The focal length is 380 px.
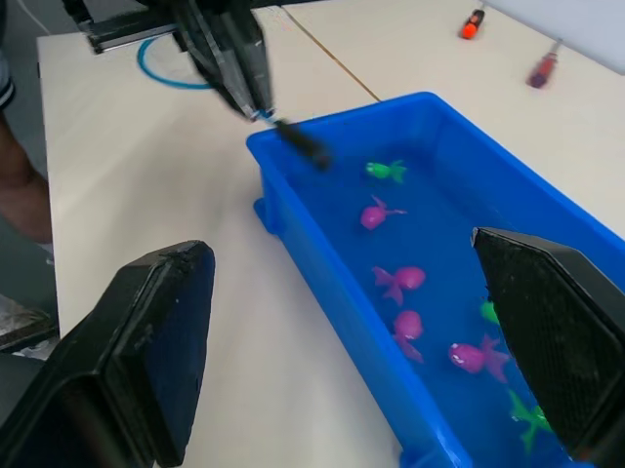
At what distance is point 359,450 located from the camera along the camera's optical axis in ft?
0.766

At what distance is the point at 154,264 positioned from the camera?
0.248 ft

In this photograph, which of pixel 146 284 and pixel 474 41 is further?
pixel 474 41

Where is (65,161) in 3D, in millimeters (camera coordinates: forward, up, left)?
(407, 73, 264)

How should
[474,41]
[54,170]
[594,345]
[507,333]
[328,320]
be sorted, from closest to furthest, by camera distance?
[594,345] → [507,333] → [328,320] → [54,170] → [474,41]

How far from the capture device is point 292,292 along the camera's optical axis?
30.2 centimetres

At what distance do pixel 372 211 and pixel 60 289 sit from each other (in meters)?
0.262

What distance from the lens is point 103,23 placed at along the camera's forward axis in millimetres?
198

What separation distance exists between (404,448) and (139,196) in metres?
0.314

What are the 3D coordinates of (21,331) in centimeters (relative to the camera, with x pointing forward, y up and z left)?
(87.9, -23.8, 67.6)

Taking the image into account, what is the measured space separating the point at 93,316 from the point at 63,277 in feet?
0.990

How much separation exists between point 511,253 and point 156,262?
7.4cm

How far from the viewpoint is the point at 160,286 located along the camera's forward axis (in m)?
0.068

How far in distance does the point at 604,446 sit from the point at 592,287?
0.084 feet

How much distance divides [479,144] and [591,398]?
30.8 cm

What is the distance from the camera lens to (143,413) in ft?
0.195

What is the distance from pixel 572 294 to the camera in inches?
2.49

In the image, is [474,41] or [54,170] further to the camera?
[474,41]

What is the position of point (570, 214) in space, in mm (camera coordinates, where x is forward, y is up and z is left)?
(277, 11, -188)

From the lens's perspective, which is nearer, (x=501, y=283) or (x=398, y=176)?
(x=501, y=283)

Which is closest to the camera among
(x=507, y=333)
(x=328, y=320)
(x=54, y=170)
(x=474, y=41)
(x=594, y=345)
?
(x=594, y=345)

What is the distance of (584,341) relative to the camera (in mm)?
61

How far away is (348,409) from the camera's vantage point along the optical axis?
0.818ft
